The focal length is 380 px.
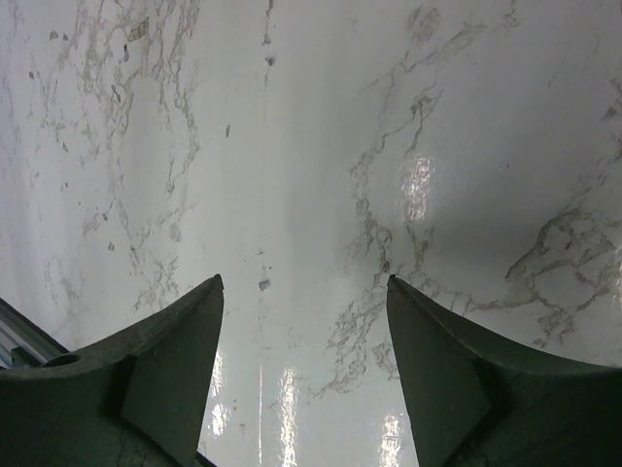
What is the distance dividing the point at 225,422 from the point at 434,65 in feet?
0.819

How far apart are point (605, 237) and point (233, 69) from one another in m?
0.184

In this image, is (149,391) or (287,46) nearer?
(149,391)

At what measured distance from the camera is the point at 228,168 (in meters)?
0.218

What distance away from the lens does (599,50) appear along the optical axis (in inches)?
4.56

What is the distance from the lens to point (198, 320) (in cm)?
11.5

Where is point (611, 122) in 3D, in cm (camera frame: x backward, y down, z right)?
(-11.7, -3.5, 9.4)

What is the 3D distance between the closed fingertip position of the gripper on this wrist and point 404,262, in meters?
0.047

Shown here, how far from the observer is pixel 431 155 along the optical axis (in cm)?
15.0

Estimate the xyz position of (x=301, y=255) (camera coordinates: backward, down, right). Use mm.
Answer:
(-197, 11, -4)

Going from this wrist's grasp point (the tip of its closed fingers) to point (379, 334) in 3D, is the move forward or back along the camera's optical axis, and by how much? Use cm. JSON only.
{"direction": "forward", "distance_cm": 2.8}

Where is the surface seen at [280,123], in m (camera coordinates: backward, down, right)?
(-0.191, -0.056, -0.015)

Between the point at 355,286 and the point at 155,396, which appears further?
the point at 355,286

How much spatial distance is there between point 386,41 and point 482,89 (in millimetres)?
44

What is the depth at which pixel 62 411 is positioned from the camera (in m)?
0.053

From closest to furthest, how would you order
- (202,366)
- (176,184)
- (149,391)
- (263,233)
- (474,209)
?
(149,391) → (202,366) → (474,209) → (263,233) → (176,184)

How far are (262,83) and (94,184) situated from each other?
200 mm

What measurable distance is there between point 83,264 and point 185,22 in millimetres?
244

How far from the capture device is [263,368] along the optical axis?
228 mm

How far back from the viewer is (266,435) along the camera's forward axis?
0.779 ft

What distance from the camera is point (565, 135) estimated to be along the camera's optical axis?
12.4 centimetres

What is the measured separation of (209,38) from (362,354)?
189mm

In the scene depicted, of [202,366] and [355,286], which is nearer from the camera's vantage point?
[202,366]

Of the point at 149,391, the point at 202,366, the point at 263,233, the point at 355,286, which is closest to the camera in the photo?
the point at 149,391

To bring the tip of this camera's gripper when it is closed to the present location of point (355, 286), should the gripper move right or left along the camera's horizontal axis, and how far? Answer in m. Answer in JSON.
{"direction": "right", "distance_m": 0.024}

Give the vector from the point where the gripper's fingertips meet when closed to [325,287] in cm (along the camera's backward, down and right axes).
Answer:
(-4.3, 0.6, 1.0)

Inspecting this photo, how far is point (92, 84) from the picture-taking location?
29.2 centimetres
